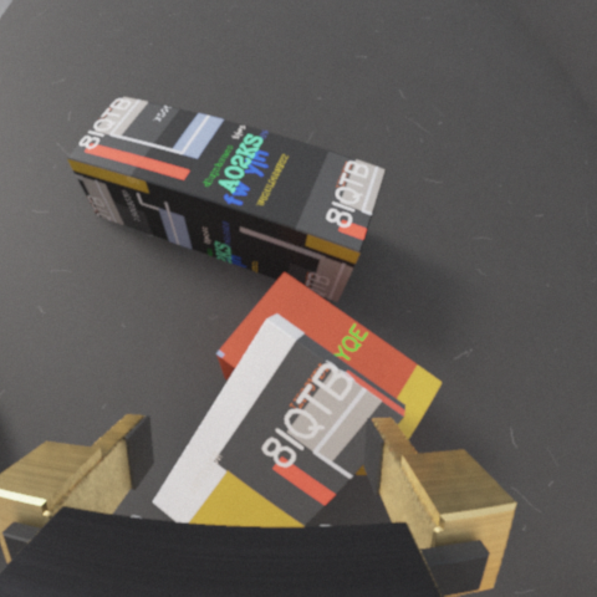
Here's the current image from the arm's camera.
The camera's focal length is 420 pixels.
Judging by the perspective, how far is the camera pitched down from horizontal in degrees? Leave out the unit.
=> 66
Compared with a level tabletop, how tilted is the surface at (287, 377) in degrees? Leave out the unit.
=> 37
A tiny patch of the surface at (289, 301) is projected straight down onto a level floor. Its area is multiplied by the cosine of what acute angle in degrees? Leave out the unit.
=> 0
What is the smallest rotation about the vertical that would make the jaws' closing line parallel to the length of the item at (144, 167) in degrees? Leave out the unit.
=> 20
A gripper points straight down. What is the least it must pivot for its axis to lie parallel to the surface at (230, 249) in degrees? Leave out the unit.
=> 0
